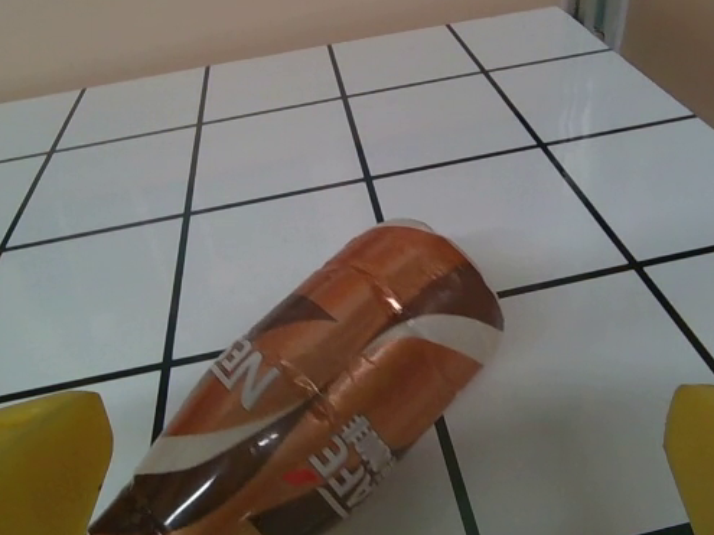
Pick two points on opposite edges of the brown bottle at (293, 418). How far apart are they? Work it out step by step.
Actual size: about 5.6 cm
Edge pixels: (222, 353), (372, 491)
Size in the image = sqrt((372 - 222)^2 + (491 - 353)^2) = 204 px
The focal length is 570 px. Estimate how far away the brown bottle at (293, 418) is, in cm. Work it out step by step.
Distance = focal length * actual size / size in the image = 570 * 5.6 / 204 = 15.6 cm
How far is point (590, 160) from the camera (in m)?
0.303
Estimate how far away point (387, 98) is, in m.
0.383
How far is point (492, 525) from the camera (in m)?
0.167
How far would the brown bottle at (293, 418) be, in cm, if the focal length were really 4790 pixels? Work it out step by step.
Distance = focal length * actual size / size in the image = 4790 * 5.6 / 204 = 131.5 cm
